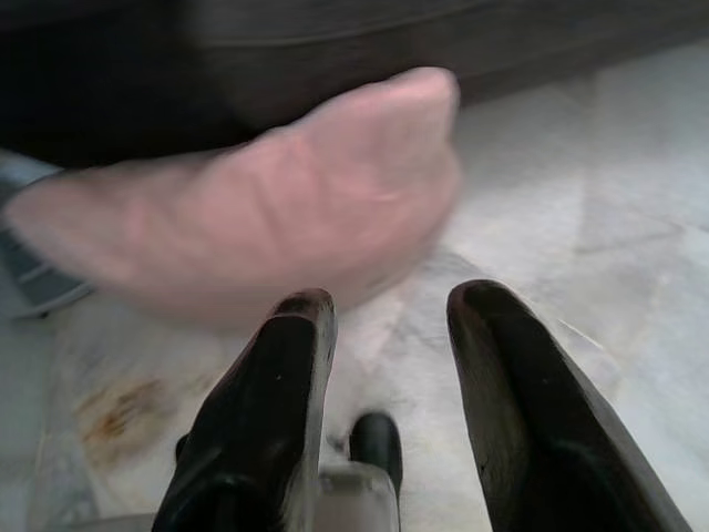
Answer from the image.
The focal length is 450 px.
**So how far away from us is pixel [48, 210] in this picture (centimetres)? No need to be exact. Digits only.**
38

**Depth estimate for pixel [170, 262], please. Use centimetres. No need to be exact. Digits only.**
41

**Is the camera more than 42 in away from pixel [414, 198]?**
no

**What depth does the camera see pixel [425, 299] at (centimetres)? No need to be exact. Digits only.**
66

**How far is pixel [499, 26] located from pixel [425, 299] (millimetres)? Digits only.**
389

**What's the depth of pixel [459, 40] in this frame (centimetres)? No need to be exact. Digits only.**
35

